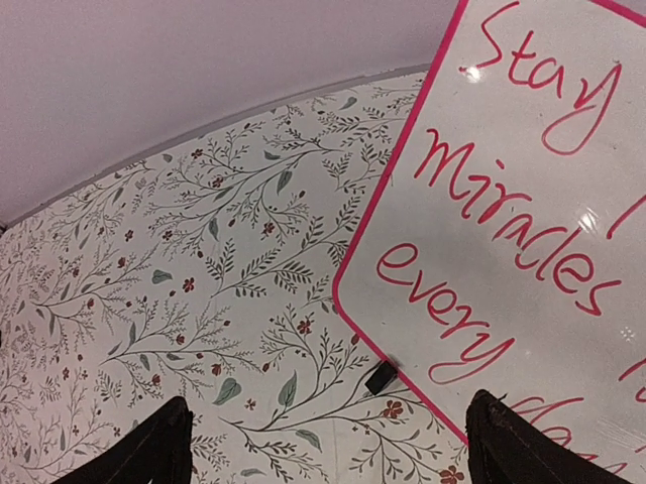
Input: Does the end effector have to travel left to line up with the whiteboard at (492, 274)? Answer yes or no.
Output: No
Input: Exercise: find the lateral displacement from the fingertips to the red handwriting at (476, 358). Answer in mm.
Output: 95 mm right
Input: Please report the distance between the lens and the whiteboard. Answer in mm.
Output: Around 182 mm
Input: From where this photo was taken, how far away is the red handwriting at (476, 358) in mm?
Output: Around 195 mm
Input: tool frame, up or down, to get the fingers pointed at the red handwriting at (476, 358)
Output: Down
